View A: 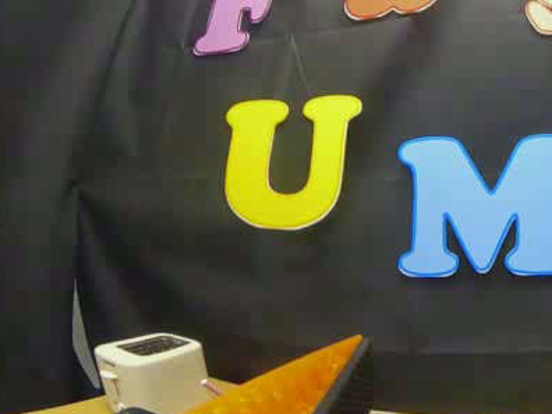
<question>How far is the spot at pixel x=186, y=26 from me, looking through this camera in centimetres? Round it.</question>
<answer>123</answer>
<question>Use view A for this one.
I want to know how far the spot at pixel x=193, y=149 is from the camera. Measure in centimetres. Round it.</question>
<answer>112</answer>
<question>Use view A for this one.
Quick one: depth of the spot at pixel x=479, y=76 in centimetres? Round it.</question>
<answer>80</answer>
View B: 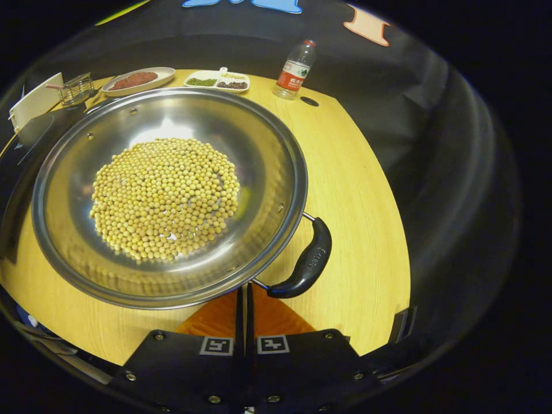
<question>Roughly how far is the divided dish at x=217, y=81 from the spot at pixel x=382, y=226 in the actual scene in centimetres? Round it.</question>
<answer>51</answer>
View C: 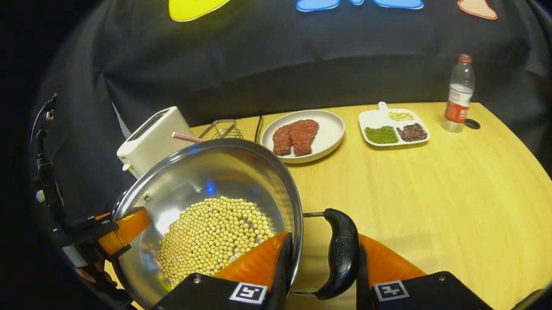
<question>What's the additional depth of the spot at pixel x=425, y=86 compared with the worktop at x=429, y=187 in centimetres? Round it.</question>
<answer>17</answer>
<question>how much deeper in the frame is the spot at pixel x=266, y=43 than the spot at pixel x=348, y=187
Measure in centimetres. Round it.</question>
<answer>14</answer>
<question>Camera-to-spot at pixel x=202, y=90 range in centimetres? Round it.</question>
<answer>64</answer>
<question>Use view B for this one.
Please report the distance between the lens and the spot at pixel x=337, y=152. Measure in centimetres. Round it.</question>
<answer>33</answer>
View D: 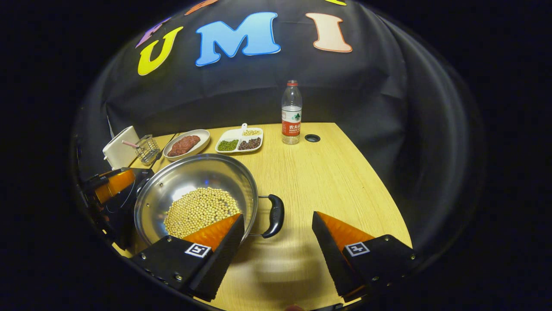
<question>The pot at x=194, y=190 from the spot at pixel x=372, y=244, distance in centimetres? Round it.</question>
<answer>35</answer>
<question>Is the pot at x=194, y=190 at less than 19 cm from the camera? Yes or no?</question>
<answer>no</answer>
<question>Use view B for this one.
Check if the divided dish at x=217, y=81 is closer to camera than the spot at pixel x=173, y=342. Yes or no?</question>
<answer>no</answer>
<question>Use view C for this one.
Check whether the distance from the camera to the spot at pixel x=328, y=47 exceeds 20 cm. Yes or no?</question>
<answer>yes</answer>
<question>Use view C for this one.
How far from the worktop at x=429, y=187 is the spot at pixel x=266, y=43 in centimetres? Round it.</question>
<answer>58</answer>
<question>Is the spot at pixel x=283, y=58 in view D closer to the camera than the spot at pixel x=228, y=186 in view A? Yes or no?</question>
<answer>yes</answer>
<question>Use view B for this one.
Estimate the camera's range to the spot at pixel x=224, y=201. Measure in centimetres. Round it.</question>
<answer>18</answer>
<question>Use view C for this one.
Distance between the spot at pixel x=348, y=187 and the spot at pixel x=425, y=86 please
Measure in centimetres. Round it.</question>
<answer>46</answer>
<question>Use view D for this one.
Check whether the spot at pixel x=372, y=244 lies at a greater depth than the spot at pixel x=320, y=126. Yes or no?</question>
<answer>no</answer>
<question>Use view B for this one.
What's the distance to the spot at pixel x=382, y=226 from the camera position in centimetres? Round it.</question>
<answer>27</answer>
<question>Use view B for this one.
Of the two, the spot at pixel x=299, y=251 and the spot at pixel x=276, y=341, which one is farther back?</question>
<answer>spot at pixel x=299, y=251</answer>
